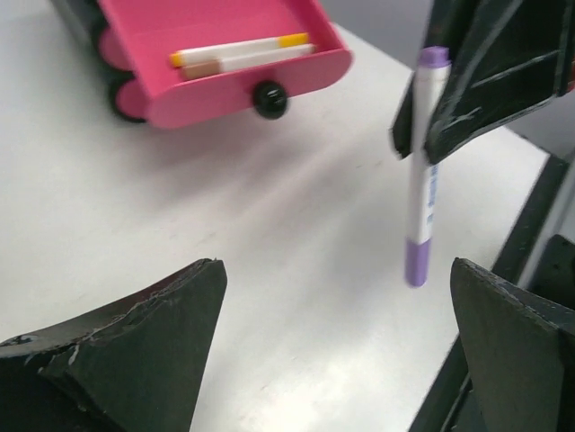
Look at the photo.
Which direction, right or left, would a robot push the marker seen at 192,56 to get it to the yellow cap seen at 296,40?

right

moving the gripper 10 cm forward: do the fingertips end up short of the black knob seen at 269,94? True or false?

true

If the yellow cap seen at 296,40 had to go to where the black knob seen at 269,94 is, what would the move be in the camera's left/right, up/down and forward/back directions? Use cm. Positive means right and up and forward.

[-1.4, -6.7, -5.4]

